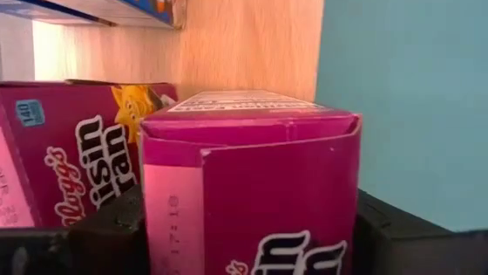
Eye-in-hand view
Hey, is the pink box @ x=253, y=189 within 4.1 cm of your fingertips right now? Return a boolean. False
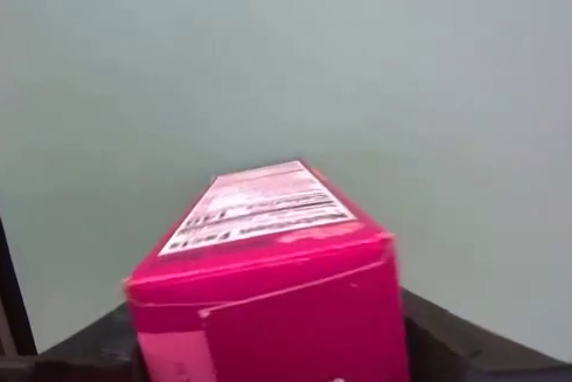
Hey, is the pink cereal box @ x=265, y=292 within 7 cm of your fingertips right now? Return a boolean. True
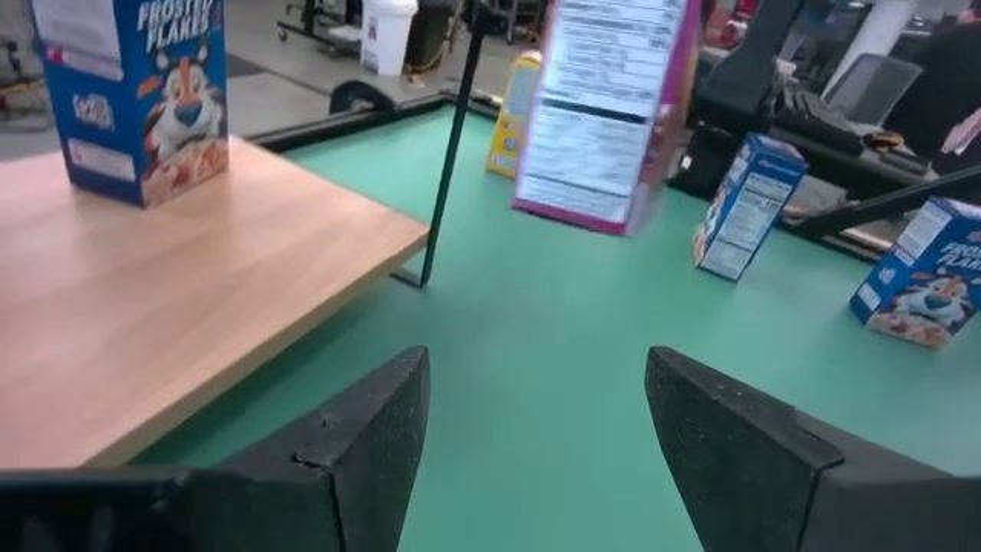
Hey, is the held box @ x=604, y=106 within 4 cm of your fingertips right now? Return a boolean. False
